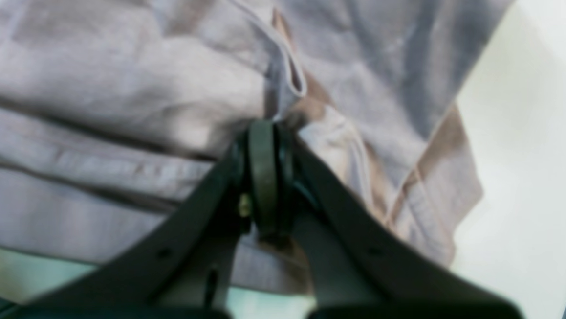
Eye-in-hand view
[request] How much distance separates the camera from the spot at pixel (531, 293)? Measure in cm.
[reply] approximately 11.7 centimeters
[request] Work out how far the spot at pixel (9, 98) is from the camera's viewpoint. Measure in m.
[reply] approximately 0.108 meters
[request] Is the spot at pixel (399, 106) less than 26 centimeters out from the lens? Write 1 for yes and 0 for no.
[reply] 1
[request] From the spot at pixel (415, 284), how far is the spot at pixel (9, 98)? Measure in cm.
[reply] approximately 15.9 centimeters
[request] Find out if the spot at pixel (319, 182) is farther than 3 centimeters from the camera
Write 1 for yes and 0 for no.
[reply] 1
